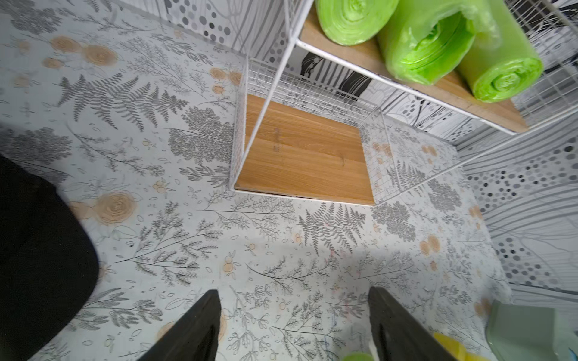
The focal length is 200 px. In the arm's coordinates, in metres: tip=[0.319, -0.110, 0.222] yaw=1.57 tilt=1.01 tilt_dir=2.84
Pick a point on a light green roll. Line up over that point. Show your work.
Light green roll: at (436, 36)
Spot straight below the gripper: (223, 294)
Offset right in the image ≈ 0.073 m
Offset up in the image ≈ 0.140 m
Image right, in the arm's axes = (cos(yaw), sin(yaw)) = (cos(1.57), sin(1.57)) = (0.001, 1.000)
Image up, in the arm's axes = (-sin(yaw), cos(yaw)) = (-1.000, 0.001)
Move = offset right · image right + offset up · image up = 0.073 · (0.001, 1.000) + 0.140 · (-1.000, 0.001) = (-0.140, 0.073) m
Target = tip + move = (0.319, -0.110) + (-0.140, 0.073) = (0.179, -0.037) m
Distance to move = √((-0.140)² + 0.073²) = 0.158 m
Lined up before the move (within 0.02 m)? 0.158 ≥ 0.02, so no
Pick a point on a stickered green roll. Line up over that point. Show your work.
Stickered green roll: at (352, 20)
Spot straight below the gripper: (223, 294)
Offset right in the image ≈ 0.017 m
Offset up in the image ≈ 0.139 m
Image right, in the arm's axes = (cos(yaw), sin(yaw)) = (cos(1.57), sin(1.57)) = (0.001, 1.000)
Image up, in the arm's axes = (-sin(yaw), cos(yaw)) = (-1.000, 0.001)
Move = offset right · image right + offset up · image up = 0.017 · (0.001, 1.000) + 0.139 · (-1.000, 0.001) = (-0.139, 0.017) m
Target = tip + move = (0.319, -0.110) + (-0.139, 0.017) = (0.180, -0.093) m
Distance to move = √((-0.139)² + 0.017²) = 0.140 m
Lined up before the move (within 0.02 m)? 0.140 ≥ 0.02, so no
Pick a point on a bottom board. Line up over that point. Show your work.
Bottom board: at (306, 159)
Spot straight below the gripper: (223, 294)
Offset right in the image ≈ 0.120 m
Offset up in the image ≈ 0.216 m
Image right, in the arm's axes = (cos(yaw), sin(yaw)) = (cos(1.57), sin(1.57)) = (0.001, 1.000)
Image up, in the arm's axes = (-sin(yaw), cos(yaw)) = (-1.000, 0.001)
Move = offset right · image right + offset up · image up = 0.120 · (0.001, 1.000) + 0.216 · (-1.000, 0.001) = (-0.216, 0.120) m
Target = tip + move = (0.319, -0.110) + (-0.216, 0.120) = (0.103, 0.010) m
Distance to move = √((-0.216)² + 0.120²) = 0.247 m
Lined up before the move (within 0.02 m)? 0.247 ≥ 0.02, so no
